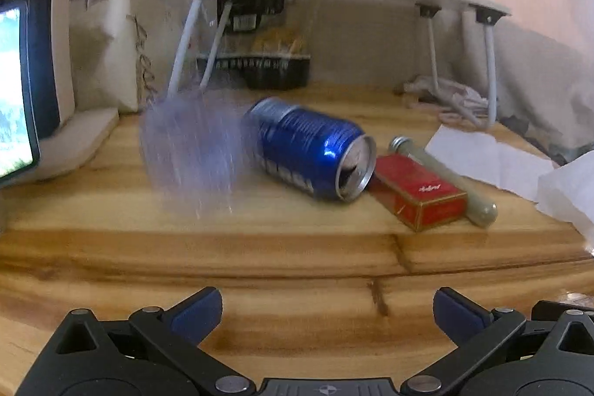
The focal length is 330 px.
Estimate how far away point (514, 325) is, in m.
0.079
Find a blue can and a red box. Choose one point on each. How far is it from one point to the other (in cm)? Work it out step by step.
Blue can: at (312, 154), depth ≈ 22.6 cm
Red box: at (419, 196), depth ≈ 22.9 cm
Offset across the image ≈ 8.2 cm
Depth offset = 22.9 - 22.6 = 0.3 cm
Total distance = sqrt(offset across the image^2 + depth offset^2) = sqrt(8.2^2 + 0.3^2) = 8.2 cm
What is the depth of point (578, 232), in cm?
25.0
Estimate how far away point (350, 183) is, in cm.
24.7
